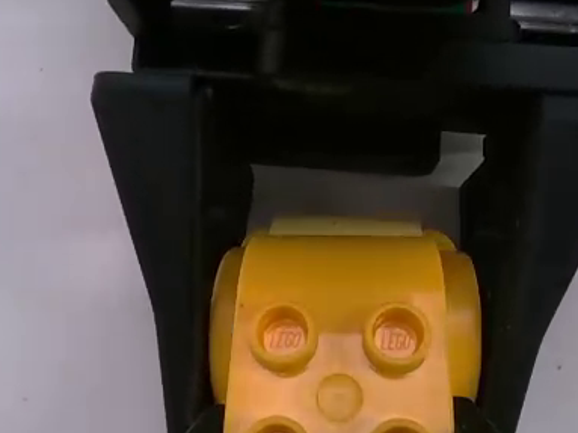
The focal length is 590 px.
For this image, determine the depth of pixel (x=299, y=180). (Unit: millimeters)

169 mm

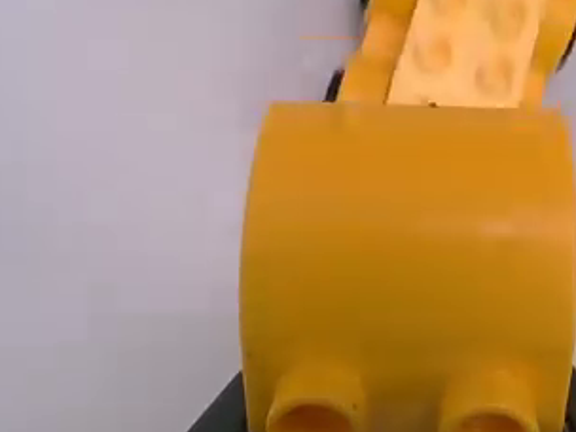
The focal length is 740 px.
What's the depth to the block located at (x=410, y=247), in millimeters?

72 mm

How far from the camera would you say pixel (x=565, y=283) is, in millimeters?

71 mm

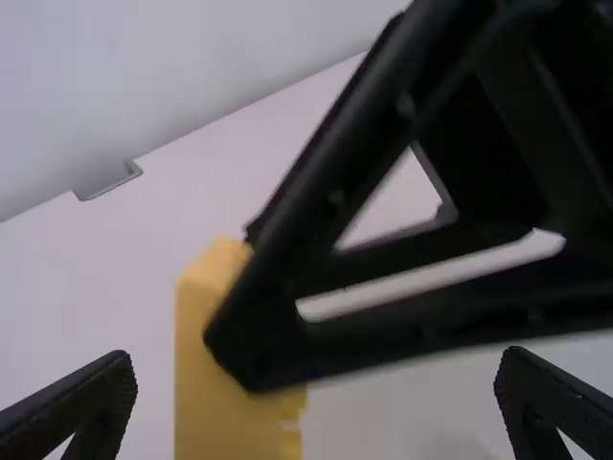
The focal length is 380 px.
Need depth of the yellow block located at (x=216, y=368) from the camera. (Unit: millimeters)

64 mm

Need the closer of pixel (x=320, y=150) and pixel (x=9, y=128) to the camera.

pixel (x=320, y=150)

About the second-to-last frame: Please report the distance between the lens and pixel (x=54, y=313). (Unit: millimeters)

203 mm

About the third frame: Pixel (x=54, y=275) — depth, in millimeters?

299 mm

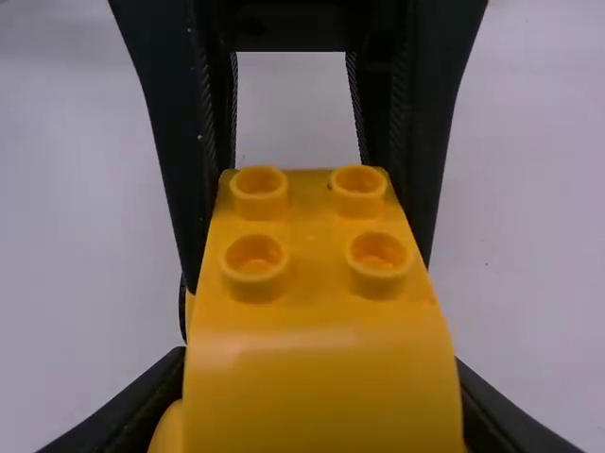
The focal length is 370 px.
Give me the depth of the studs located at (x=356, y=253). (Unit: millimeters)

65 mm

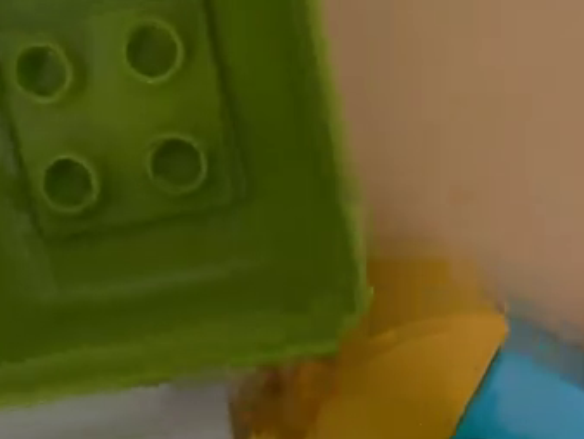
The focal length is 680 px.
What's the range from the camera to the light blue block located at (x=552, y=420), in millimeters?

97 mm

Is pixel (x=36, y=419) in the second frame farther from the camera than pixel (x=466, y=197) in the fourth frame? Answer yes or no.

yes

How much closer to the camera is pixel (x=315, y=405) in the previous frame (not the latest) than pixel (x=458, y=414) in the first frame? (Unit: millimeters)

33 mm

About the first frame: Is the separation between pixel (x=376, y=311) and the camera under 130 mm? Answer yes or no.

yes

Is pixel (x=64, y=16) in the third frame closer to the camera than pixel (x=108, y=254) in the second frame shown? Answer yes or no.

no

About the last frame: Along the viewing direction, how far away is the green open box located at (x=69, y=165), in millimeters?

112 mm

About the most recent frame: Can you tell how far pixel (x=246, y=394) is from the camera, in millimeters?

110 mm

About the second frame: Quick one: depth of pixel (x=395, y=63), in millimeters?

179 mm

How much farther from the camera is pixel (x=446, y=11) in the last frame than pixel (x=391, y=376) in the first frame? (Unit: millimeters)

35 mm

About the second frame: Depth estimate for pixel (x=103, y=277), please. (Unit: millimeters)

204 mm

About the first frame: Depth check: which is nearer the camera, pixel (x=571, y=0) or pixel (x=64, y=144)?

pixel (x=571, y=0)

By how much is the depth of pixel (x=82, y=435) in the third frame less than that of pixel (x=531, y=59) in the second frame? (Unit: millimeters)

106 mm

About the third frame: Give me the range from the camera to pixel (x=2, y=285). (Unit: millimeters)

295 mm

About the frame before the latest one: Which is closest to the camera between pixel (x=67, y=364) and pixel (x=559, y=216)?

pixel (x=67, y=364)

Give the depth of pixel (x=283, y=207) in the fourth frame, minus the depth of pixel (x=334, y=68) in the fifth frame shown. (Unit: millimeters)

-49 mm

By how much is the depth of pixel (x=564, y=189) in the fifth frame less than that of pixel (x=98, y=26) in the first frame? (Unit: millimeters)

87 mm

